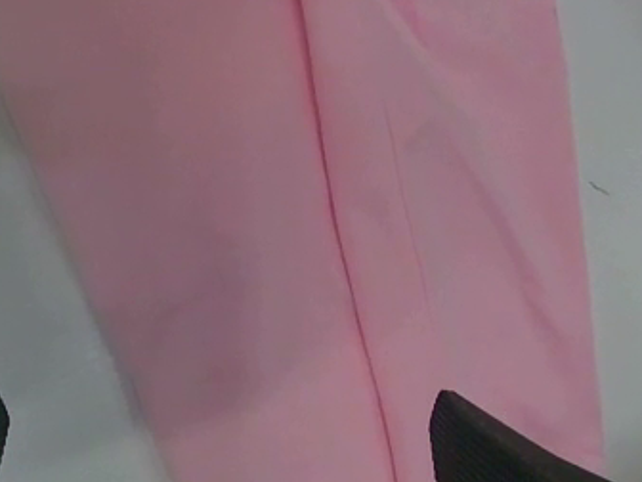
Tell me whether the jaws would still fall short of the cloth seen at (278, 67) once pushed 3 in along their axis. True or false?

true

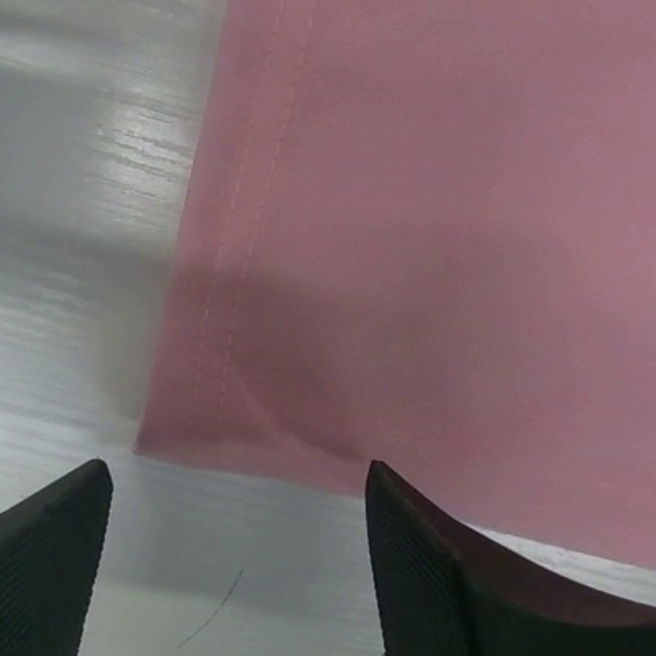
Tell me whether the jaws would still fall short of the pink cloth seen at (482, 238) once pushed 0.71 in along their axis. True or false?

true

